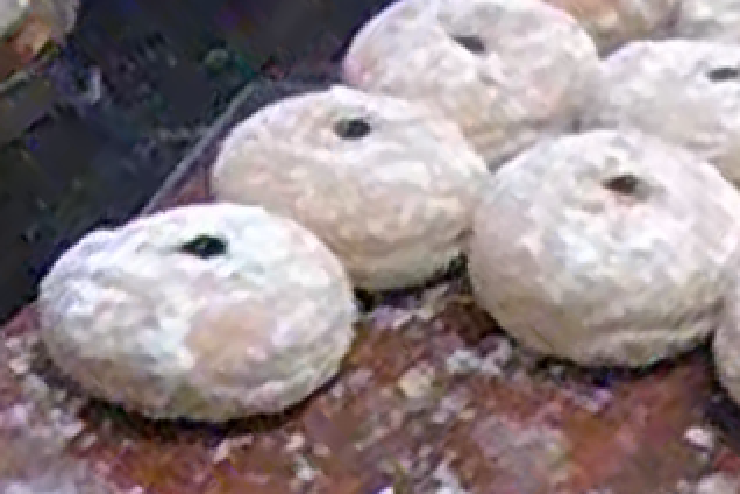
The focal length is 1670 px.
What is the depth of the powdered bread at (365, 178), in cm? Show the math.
Edges: (245, 119), (462, 256)
True size ≈ 8.5 cm
Size in the image = √((462 − 245)² + (256 − 119)²) = 257 px
Distance from the camera = focal length × true size ÷ size in the image = 1670 × 8.5 ÷ 257 = 55.2 cm
